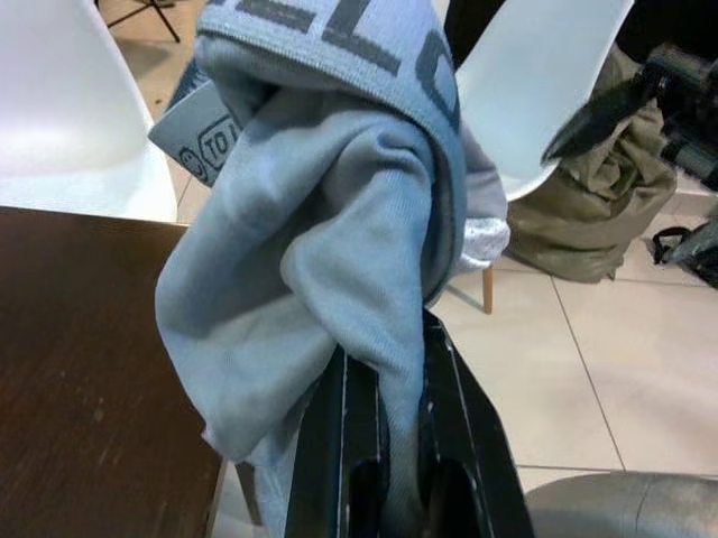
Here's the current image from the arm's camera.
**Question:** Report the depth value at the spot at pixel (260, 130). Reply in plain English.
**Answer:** It's about 9.9 centimeters away.

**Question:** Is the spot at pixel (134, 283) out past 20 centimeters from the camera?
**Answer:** Yes

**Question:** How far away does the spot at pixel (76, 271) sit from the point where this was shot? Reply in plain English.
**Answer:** The camera is 31.2 centimeters from the spot at pixel (76, 271).

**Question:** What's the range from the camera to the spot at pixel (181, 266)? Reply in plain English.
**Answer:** Estimated at 11.7 centimeters.

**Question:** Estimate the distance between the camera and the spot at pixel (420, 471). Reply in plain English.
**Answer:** Close to 6.9 centimeters.

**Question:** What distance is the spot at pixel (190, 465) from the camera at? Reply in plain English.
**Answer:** About 23.5 centimeters.

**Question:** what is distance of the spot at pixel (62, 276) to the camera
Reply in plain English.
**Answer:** Its depth is about 30.8 centimeters.

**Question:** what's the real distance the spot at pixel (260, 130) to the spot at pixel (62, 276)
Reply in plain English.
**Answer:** Roughly 28.1 centimeters.

